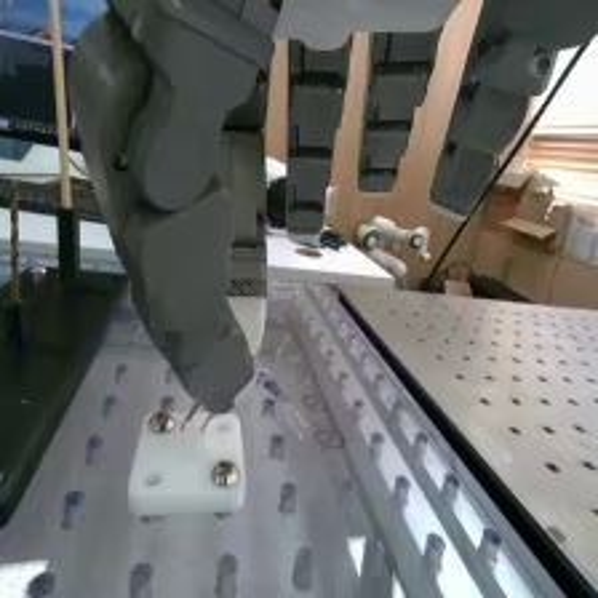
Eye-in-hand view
Operator: Planning a pinch grasp: is the white block narrower than the 2 centimetres finger gap?
Robot: Nope
Operator: Distance of the paper clip from the lens? In cm, please.
Robot: 15.3 centimetres
Operator: What is the Euclidean distance between the paper clip and the white block? In cm, please.
Robot: 3.3 centimetres
